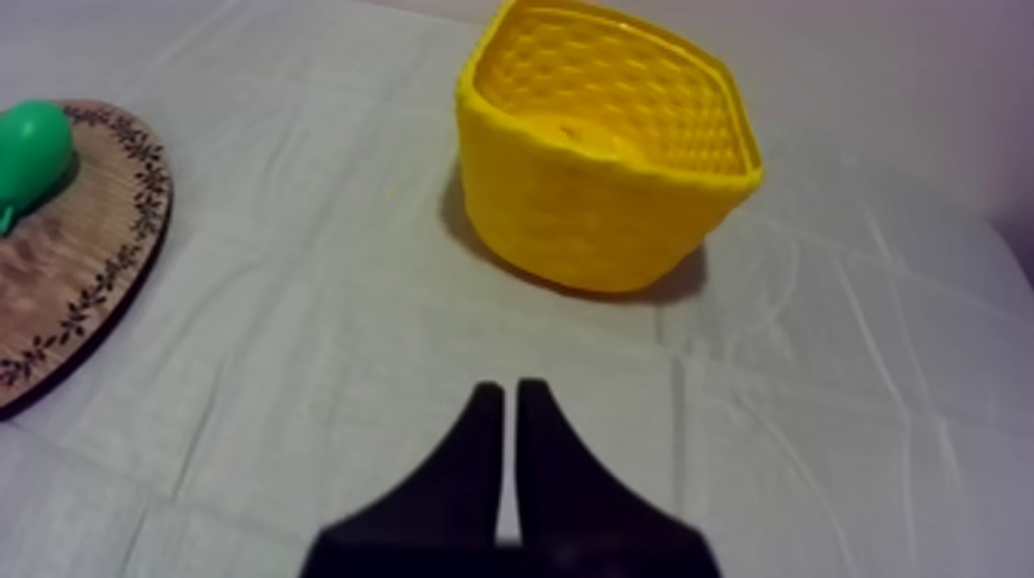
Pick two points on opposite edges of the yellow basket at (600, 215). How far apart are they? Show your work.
Real size ≈ 15.9 cm
Edge pixels: (457, 82), (726, 216)
Apparent size = sqrt((726 - 457)^2 + (216 - 82)^2) = 301 px
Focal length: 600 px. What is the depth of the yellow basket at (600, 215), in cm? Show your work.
Distance = focal length * real size / apparent size = 600 * 15.9 / 301 = 31.7 cm
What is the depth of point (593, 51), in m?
0.445
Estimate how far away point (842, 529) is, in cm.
29.1
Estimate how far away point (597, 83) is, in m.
0.463
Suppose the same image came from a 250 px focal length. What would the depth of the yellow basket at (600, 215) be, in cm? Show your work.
Distance = focal length * real size / apparent size = 250 * 15.9 / 301 = 13.2 cm
